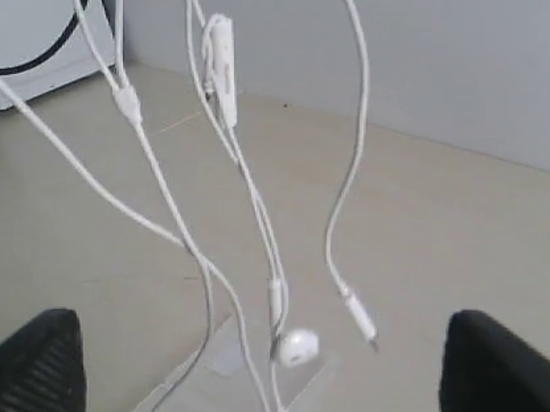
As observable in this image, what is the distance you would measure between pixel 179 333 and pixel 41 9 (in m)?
0.875

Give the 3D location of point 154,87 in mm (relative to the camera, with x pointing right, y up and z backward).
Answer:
(-226, 222, -1207)

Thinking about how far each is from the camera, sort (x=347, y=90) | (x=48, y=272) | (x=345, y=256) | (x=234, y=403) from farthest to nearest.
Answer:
(x=347, y=90)
(x=48, y=272)
(x=345, y=256)
(x=234, y=403)

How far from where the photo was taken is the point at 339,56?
0.883 metres

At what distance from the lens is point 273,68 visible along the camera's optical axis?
1.014 metres

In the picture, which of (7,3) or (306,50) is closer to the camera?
(306,50)

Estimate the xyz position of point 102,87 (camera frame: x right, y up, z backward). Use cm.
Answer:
(-33.6, 23.1, -125.5)

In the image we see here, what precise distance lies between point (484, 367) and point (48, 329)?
6.9cm

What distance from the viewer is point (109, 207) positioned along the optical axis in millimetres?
839

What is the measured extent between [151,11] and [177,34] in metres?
0.088

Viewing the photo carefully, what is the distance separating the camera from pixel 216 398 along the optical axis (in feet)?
1.751

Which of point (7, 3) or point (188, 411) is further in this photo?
point (7, 3)

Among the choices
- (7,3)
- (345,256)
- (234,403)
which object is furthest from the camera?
(7,3)

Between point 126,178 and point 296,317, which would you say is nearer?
point 296,317

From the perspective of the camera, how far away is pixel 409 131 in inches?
33.41

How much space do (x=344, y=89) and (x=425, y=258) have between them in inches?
13.69

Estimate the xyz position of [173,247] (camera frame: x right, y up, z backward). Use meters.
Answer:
(-0.114, -0.047, -0.733)

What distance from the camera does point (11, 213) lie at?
88.0 centimetres

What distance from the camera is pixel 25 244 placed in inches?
31.55

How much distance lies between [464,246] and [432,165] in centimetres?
16.4

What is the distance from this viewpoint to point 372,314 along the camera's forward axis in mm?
583

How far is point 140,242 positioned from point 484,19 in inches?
17.70

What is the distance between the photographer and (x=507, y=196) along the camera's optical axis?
697 mm
